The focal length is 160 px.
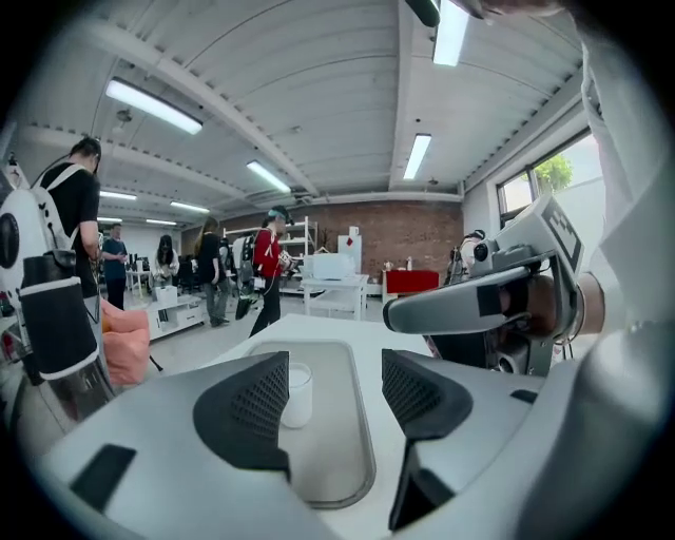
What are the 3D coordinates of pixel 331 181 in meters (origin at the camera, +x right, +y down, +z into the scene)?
(-0.125, -2.194, 3.576)

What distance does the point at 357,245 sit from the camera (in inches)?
143.08

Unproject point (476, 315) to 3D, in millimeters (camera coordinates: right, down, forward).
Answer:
(87, 27, 79)

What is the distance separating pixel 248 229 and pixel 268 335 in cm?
472.6

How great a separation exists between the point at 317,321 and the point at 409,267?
12.207 feet

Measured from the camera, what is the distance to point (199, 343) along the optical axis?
59.05 inches

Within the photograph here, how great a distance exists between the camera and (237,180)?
322.0cm

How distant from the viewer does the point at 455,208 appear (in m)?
3.449

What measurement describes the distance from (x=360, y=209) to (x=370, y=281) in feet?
6.320

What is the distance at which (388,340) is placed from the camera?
44.2 cm

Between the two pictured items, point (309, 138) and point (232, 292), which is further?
point (232, 292)

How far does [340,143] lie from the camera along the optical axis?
224.0 centimetres

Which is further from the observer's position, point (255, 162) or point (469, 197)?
point (469, 197)

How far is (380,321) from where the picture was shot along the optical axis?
2527mm

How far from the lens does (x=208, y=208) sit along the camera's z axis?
423.1cm

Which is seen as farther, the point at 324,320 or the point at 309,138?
the point at 309,138

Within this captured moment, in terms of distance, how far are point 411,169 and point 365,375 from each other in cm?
301.6
